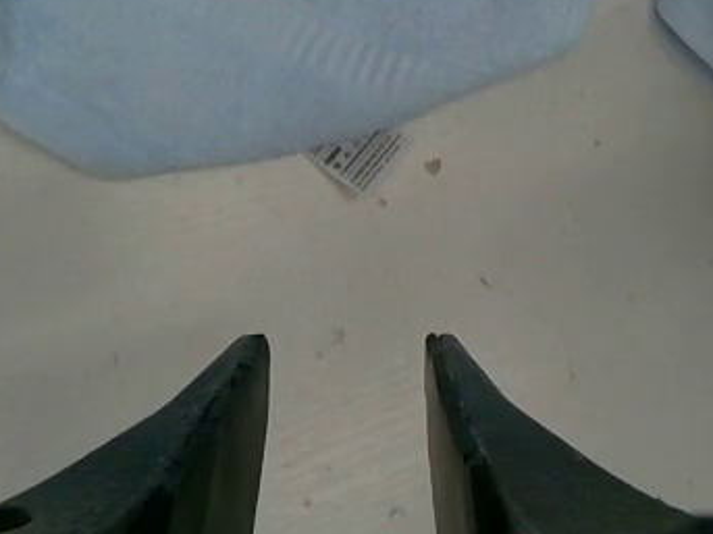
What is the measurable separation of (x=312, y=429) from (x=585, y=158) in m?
0.15

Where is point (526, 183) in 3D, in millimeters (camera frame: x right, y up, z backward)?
(65, 32, -306)

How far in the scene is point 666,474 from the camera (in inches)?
13.11

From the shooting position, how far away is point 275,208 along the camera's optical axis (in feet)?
0.91

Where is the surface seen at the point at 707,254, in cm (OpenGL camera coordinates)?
(14.8, 0.5, -33.4)

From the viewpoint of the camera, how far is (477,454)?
0.09 metres

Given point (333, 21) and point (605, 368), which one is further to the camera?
point (605, 368)

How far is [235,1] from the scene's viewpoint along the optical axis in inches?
10.40

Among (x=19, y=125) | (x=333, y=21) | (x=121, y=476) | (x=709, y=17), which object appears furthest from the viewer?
(x=709, y=17)

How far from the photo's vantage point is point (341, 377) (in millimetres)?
286

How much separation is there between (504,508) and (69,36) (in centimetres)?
22.1

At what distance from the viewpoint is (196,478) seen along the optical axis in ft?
0.28

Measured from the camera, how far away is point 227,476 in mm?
98

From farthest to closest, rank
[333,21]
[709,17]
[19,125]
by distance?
[709,17] → [333,21] → [19,125]

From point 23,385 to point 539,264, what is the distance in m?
0.18

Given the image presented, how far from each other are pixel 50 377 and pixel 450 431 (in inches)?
7.40

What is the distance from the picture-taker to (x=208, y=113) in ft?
0.86

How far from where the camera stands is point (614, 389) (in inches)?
12.71

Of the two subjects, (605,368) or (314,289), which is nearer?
(314,289)

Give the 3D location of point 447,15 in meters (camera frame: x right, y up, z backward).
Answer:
(0.031, 0.086, -0.272)

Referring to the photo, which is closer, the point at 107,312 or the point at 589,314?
the point at 107,312

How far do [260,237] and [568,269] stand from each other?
0.12m

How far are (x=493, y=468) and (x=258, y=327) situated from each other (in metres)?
0.20
